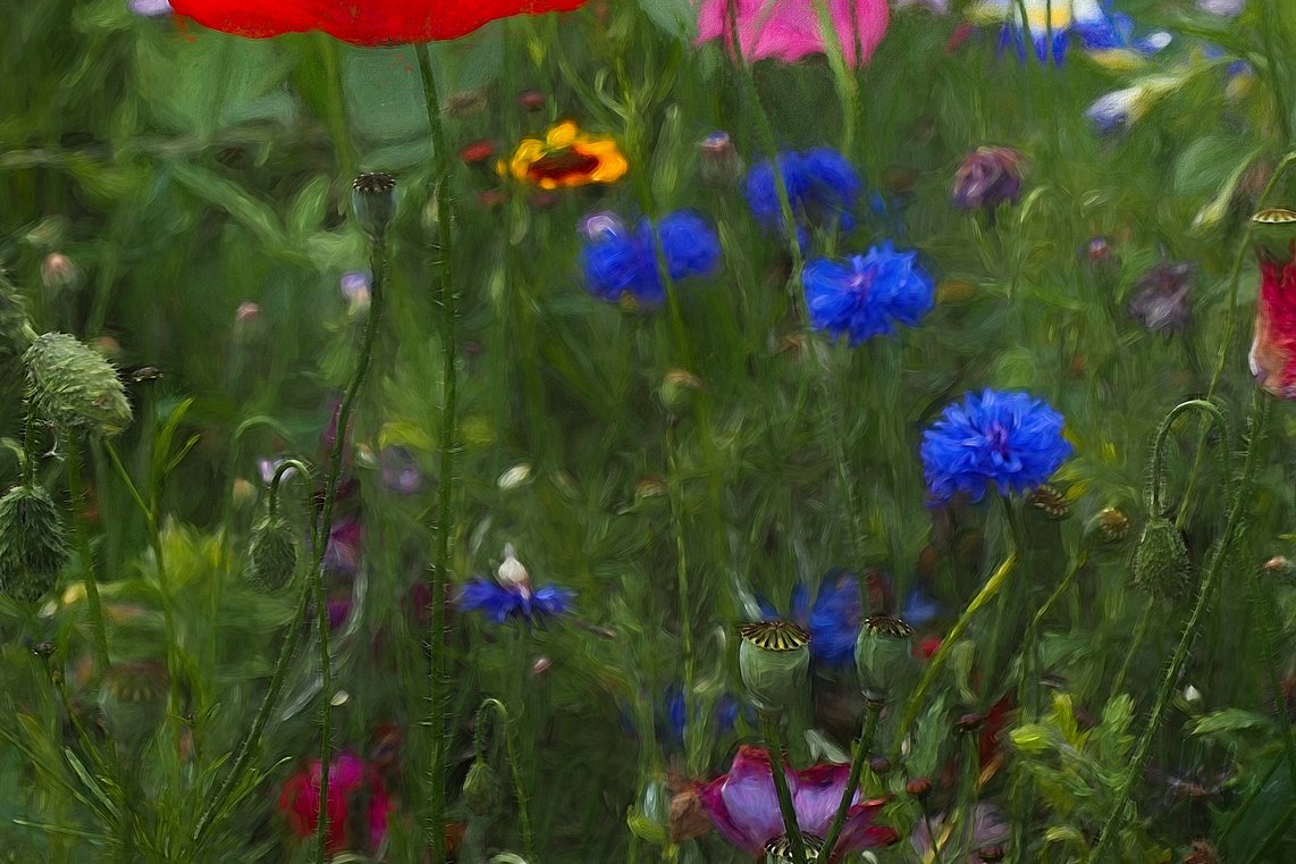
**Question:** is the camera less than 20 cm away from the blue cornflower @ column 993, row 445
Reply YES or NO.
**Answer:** NO.

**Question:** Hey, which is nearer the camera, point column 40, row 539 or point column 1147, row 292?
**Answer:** point column 40, row 539

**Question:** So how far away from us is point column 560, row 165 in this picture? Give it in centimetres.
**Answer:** 68.9

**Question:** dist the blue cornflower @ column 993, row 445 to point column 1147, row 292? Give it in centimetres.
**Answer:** 8.8

